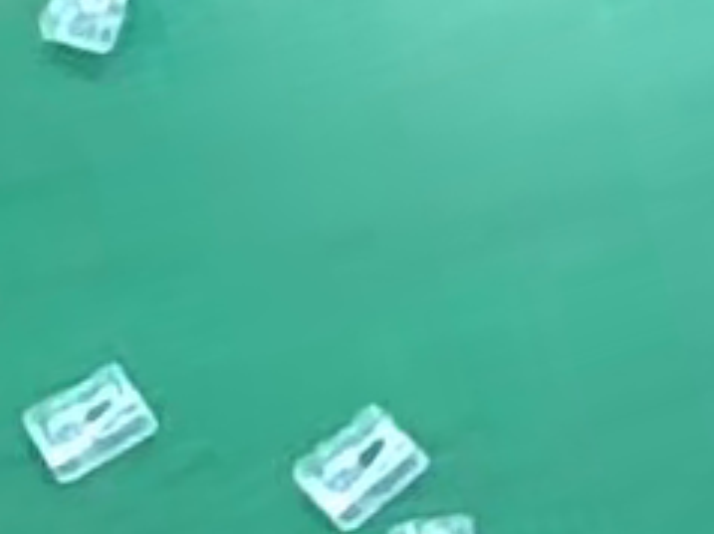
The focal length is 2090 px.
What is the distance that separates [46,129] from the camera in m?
0.416

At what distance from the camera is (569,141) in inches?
16.42

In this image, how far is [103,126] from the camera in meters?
0.415

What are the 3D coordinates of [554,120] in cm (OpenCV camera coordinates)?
(4.0, -2.9, 41.8)

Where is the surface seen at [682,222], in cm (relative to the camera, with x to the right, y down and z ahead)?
(6.5, -0.9, 41.4)

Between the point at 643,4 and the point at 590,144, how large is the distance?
3.4 cm

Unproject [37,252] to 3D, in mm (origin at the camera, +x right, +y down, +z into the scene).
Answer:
(-61, -3, 404)

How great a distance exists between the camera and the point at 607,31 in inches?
16.79

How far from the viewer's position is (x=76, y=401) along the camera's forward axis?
384 mm

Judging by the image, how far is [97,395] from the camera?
0.385 meters

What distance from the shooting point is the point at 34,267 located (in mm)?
403

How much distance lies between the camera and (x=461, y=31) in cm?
42.4

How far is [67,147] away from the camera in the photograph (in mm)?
414
